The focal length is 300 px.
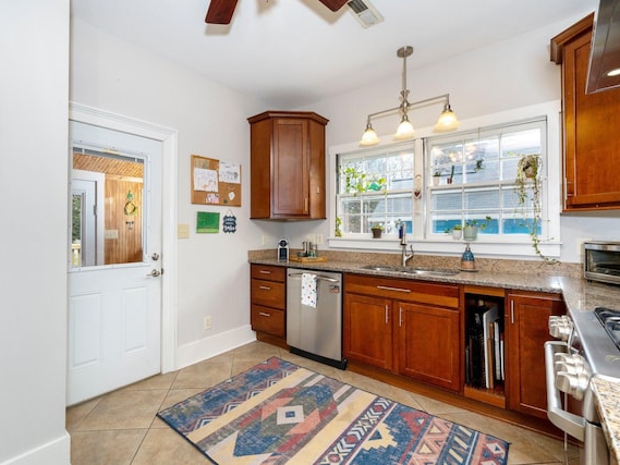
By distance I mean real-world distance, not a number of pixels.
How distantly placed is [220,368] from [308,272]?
117 centimetres

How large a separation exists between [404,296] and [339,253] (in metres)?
1.17

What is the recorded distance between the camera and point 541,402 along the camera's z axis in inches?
67.8

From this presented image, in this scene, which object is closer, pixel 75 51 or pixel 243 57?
pixel 75 51

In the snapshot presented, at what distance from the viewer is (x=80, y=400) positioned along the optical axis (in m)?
2.11

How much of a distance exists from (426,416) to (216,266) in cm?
220

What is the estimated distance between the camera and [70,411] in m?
2.02

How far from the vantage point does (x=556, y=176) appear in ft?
7.12

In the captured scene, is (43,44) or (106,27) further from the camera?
(106,27)

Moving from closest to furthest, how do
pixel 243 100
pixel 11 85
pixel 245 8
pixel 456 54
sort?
pixel 11 85 → pixel 245 8 → pixel 456 54 → pixel 243 100

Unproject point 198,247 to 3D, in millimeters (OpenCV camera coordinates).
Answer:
(-1075, 148, 2857)

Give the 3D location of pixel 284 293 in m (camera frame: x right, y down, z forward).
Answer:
(-0.26, 0.62, 3.00)

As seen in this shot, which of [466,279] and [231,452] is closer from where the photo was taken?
[231,452]

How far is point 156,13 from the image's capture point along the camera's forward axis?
2070mm

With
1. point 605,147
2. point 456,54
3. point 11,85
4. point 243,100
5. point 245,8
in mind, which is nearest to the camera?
point 11,85

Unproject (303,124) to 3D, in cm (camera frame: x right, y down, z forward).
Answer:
(-7, -116, 319)

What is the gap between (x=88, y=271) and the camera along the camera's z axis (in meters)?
2.19

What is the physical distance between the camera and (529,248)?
225cm

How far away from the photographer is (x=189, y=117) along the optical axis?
110 inches

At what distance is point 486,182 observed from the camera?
8.23ft

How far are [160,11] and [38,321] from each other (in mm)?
2085

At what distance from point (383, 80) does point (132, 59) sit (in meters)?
2.25

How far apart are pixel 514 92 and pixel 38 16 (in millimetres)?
3081
